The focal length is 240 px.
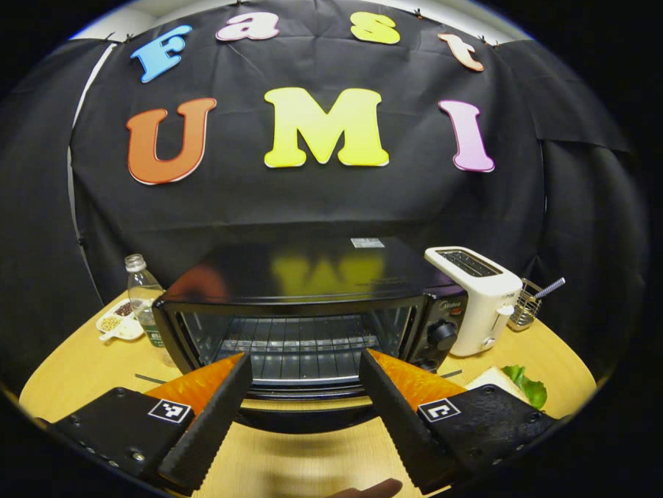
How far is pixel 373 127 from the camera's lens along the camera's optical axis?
604mm

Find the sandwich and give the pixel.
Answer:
[513, 382]

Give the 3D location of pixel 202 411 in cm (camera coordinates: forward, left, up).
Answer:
(6.3, 5.0, -7.5)

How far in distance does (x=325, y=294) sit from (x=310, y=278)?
39mm

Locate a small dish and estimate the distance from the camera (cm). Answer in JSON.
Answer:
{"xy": [118, 324], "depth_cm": 32.9}

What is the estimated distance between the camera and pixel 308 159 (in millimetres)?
612

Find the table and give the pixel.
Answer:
[76, 368]

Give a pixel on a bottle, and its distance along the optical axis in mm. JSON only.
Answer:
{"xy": [141, 294], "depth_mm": 239}

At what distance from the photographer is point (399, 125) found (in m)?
0.602

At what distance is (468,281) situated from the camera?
303mm

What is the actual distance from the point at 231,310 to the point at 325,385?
0.167 metres

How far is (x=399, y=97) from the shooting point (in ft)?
1.884

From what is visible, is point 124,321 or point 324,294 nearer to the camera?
point 324,294

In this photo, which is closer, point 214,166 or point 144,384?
point 144,384

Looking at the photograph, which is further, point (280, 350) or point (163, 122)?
point (163, 122)

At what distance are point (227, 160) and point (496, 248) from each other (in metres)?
0.913

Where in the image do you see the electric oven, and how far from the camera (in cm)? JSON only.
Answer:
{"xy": [304, 330], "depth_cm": 35.7}

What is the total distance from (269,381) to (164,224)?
0.594 meters

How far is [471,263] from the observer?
0.375 m

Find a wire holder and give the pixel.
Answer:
(525,308)

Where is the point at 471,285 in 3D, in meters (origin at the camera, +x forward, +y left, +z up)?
(0.295, -0.205, -0.058)

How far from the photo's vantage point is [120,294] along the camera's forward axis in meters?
0.582

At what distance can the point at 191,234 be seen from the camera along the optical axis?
59.6 centimetres
